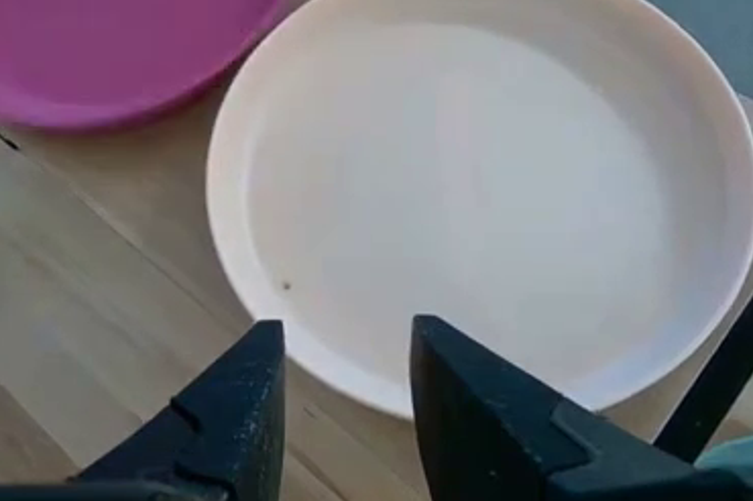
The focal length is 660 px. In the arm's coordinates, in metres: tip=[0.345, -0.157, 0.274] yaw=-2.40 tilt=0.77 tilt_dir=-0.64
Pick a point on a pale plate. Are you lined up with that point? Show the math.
Pale plate: pixel (487, 170)
Spot straight below the gripper: (393, 460)
Gap right in the image ≈ 0.047 m
Gap up in the image ≈ 0.099 m
Image right, in the arm's axes = (cos(yaw), sin(yaw)) = (cos(-2.40), sin(-2.40)) = (-0.737, -0.675)
Image up, in the arm's axes = (-sin(yaw), cos(yaw)) = (0.675, -0.737)
Move = gap right × image right + gap up × image up = 0.047 × (-0.737, -0.675) + 0.099 × (0.675, -0.737) = (0.032, -0.105) m
New position = tip + move = (0.345, -0.157) + (0.032, -0.105) = (0.377, -0.262) m
Distance to move = √(0.032² + (-0.105)²) = 0.110 m
Lined up (within 0.02 m)? 0.110 ≥ 0.02, so no
